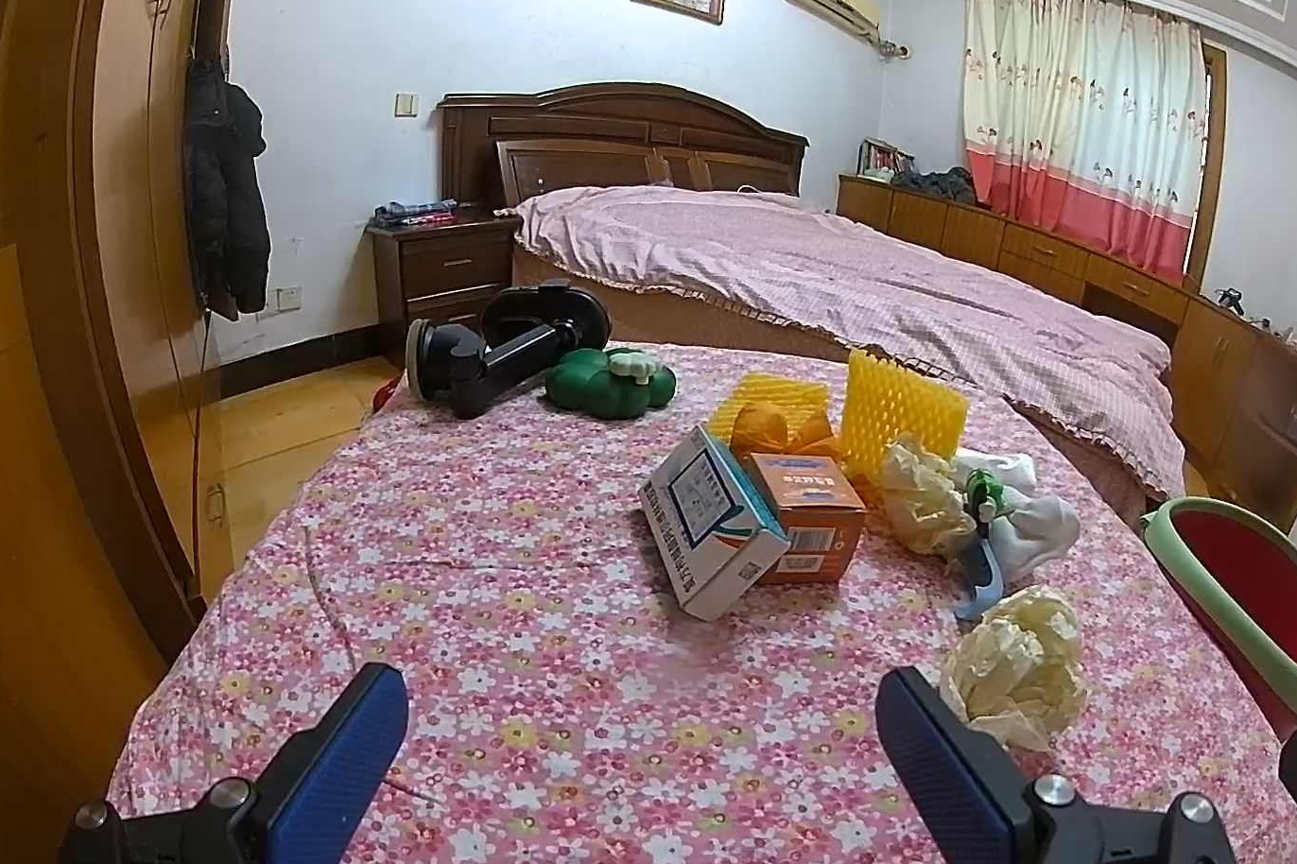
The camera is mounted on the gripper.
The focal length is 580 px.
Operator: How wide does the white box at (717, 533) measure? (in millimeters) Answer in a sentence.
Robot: To fit around the white box at (717, 533), the fingers should spread 51 mm.
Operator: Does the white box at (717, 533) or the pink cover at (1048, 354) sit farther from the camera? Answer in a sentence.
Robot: Of the white box at (717, 533) and the pink cover at (1048, 354), the one farther from the camera is the pink cover.
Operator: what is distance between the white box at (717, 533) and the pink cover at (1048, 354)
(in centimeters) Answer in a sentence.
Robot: From the white box at (717, 533) to the pink cover at (1048, 354) it is 104.7 cm.
